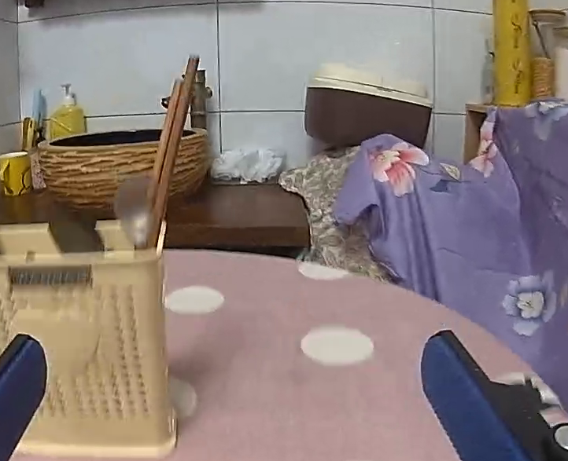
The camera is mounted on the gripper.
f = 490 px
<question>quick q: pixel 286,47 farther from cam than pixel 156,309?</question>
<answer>Yep</answer>
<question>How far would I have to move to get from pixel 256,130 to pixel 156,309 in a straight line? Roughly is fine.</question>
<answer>About 3 feet</answer>
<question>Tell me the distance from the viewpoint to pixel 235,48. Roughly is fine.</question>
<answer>About 4 feet</answer>
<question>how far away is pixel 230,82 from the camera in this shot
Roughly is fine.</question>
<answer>About 4 feet</answer>
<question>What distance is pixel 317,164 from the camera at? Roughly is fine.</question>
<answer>About 4 feet</answer>
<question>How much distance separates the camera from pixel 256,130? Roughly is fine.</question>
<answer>About 4 feet</answer>
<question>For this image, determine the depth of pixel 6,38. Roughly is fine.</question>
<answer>About 4 feet</answer>
